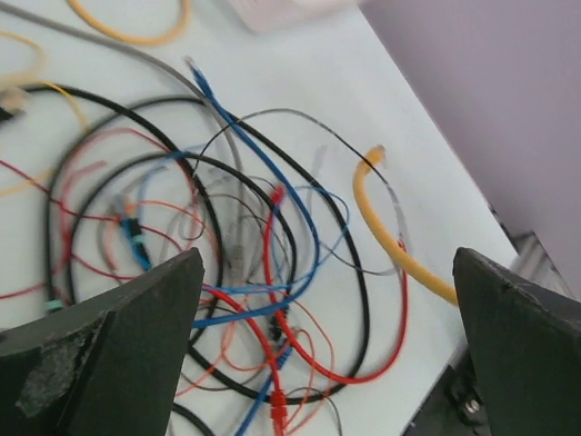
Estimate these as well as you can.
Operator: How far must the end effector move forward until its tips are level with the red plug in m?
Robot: Approx. 0.020 metres.
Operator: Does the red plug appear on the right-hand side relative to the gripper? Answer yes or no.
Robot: No.
